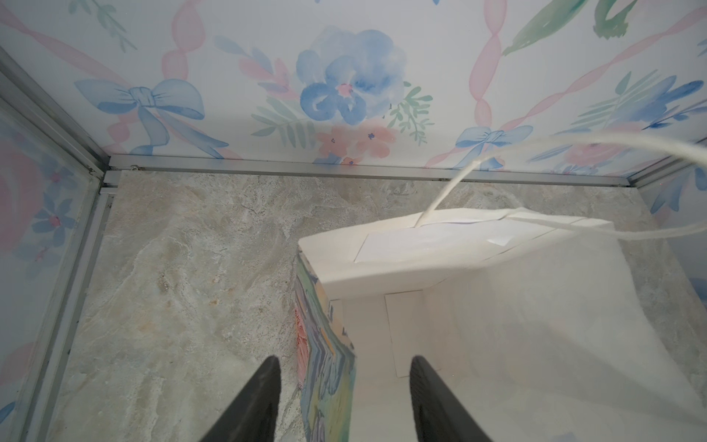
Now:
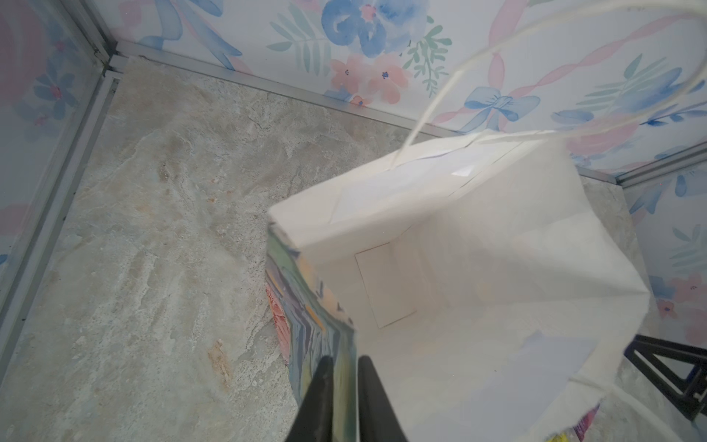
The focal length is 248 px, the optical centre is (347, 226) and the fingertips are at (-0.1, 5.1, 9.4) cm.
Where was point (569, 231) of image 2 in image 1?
[618, 332]
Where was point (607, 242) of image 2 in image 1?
[662, 354]
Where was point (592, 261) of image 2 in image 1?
[646, 373]
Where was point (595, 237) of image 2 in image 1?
[649, 345]
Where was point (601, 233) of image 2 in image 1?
[655, 342]
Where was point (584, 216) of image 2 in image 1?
[635, 317]
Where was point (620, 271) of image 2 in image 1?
[678, 392]
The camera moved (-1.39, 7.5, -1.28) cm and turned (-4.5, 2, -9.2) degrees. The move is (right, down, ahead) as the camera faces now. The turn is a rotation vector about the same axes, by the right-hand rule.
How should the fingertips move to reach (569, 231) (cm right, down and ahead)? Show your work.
Same point in image 1: (618, 332)
Lens distortion: small
Corrected for the turn = (618, 332) rotated by (4.5, -2, 9.2) degrees = (574, 344)
Disparity in y = 344 − 231 = 113 px
Pixels from centre = 344 − 226 = 118 px
Depth = (focal length × move down − pixels from centre × move ahead) / disparity = (248 × 7.5 − 118 × (-1.28)) / 113 = (1860 − (-151.04)) / 113 = 2011.04 / 113 = 17.8 cm
Right of the camera = (x − centre x) × depth / focal length = (569 − 347) × 17.8 / 248 = 15.9 cm
Down from the camera = (y − centre y) × depth / focal length = (231 − 226) × 17.8 / 248 = 0.4 cm
Offset = (right, down, depth) − fingertips = (15.9, 0.4, 17.8) − (-0.1, 5.1, 9.4) = (16.0, -4.7, 8.4) cm
Between the fingers? no
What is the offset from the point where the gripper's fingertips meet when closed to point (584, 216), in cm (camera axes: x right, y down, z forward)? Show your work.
Same point in image 1: (635, 317)
Lens distortion: small
Corrected for the turn = (635, 317) rotated by (4.5, -2, 9.2) degrees = (592, 333)
Disparity in y = 333 − 216 = 117 px
Pixels from centre = 333 − 226 = 107 px
Depth = (focal length × move down − pixels from centre × move ahead) / disparity = (248 × 7.5 − 107 × (-1.28)) / 117 = (1860 − (-136.96)) / 117 = 1996.96 / 117 = 17.1 cm
Right of the camera = (x − centre x) × depth / focal length = (584 − 347) × 17.1 / 248 = 16.3 cm
Down from the camera = (y − centre y) × depth / focal length = (216 − 226) × 17.1 / 248 = -0.7 cm
Offset = (right, down, depth) − fingertips = (16.3, -0.7, 17.1) − (-0.1, 5.1, 9.4) = (16.4, -5.8, 7.7) cm
Between the fingers? no
